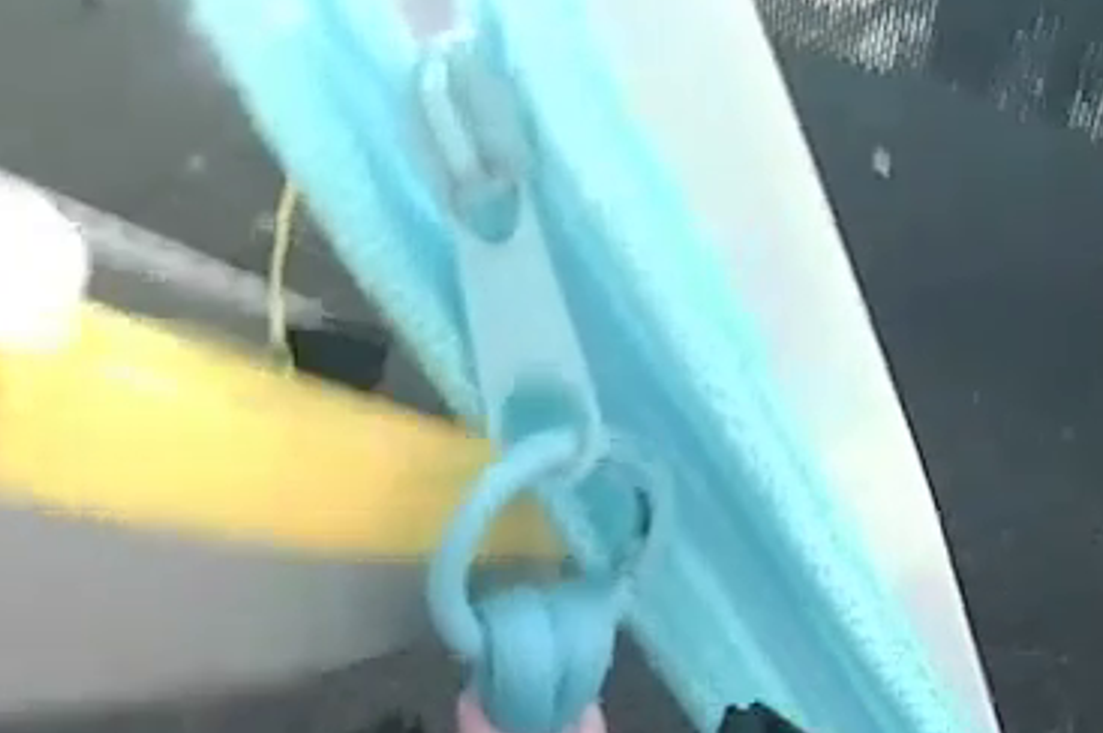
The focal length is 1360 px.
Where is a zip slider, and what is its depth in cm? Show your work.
Position in the image: (533, 371)
Opposite edges: (453, 34), (544, 429)
Apparent size = sqrt((544 - 453)^2 + (429 - 34)^2) = 405 px
Actual size: about 3.4 cm
Distance = focal length * actual size / apparent size = 1360 * 3.4 / 405 = 11.4 cm
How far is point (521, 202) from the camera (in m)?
0.115
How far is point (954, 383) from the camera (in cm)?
32.7
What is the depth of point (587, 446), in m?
0.124
